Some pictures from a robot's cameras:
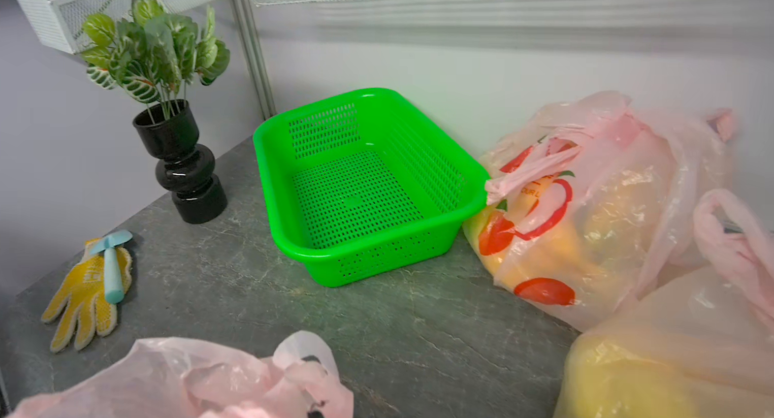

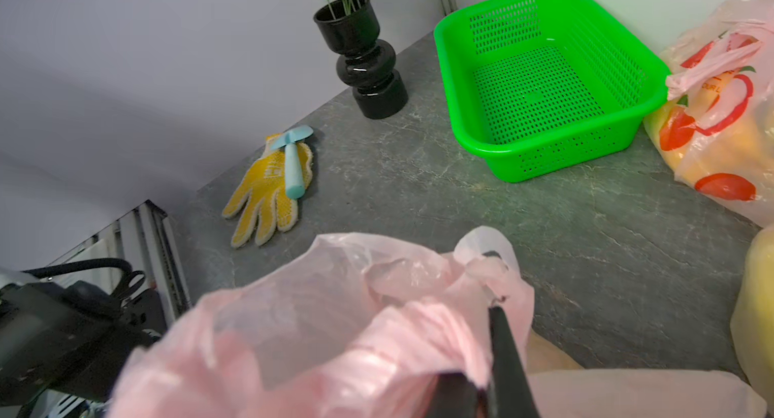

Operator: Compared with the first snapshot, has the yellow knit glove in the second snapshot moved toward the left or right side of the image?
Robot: right
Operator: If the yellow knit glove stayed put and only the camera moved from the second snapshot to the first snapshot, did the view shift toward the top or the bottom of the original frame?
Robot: the top
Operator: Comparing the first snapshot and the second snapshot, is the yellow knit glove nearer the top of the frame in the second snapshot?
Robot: yes
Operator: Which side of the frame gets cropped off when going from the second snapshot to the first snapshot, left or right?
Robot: left
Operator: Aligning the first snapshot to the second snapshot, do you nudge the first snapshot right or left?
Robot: right
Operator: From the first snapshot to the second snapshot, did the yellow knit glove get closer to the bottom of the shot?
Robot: no
